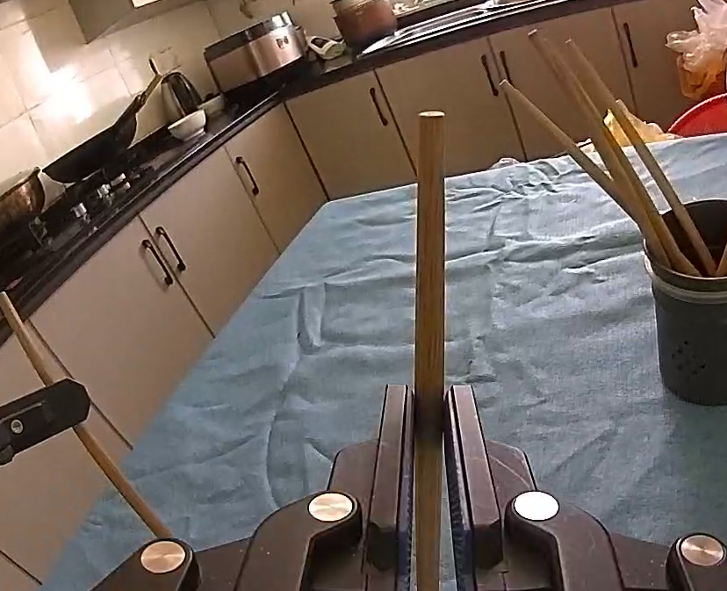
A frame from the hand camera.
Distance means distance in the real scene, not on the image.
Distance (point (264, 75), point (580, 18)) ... 102.5 centimetres
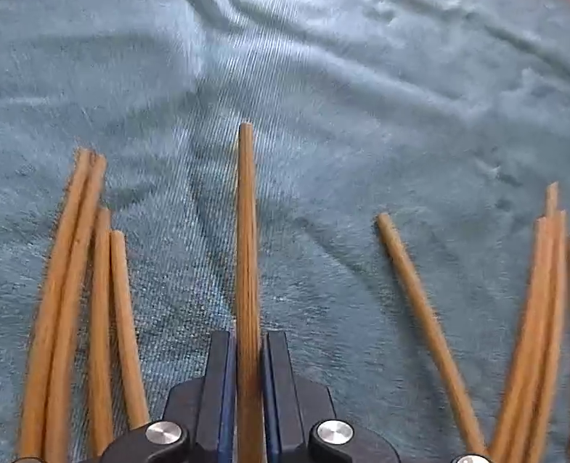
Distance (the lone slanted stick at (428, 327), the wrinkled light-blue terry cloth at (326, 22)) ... 17.6 centimetres
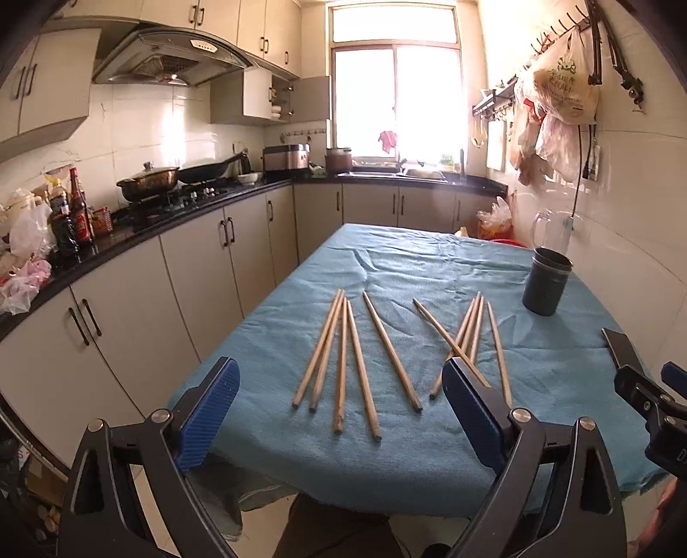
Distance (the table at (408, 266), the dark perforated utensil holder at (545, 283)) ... 28.0 centimetres
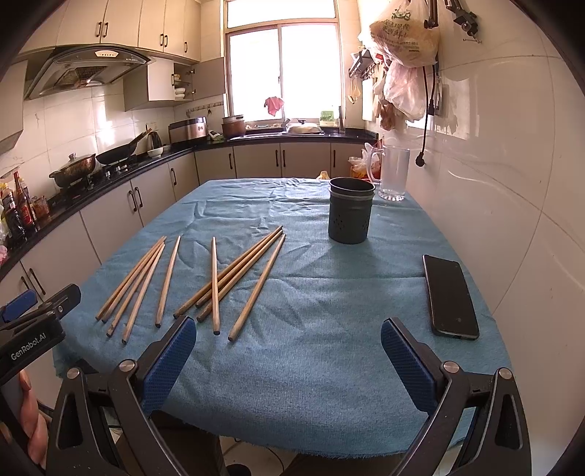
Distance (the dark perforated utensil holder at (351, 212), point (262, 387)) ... 28.9 centimetres
